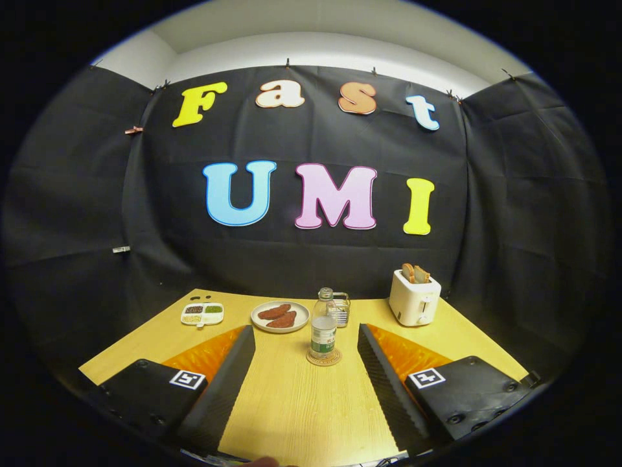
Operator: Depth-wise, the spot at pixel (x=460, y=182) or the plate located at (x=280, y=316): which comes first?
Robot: The plate located at (x=280, y=316).
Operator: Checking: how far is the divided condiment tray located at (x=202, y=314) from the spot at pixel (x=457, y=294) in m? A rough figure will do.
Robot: About 1.32 m.
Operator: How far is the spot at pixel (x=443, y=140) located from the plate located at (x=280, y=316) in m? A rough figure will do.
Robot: About 1.29 m.
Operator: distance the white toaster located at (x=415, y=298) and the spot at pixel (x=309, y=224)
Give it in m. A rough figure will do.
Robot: About 0.52 m.
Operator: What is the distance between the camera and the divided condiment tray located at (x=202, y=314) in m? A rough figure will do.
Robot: About 0.63 m.
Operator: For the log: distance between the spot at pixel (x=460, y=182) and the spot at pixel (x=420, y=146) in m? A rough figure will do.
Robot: About 0.33 m.
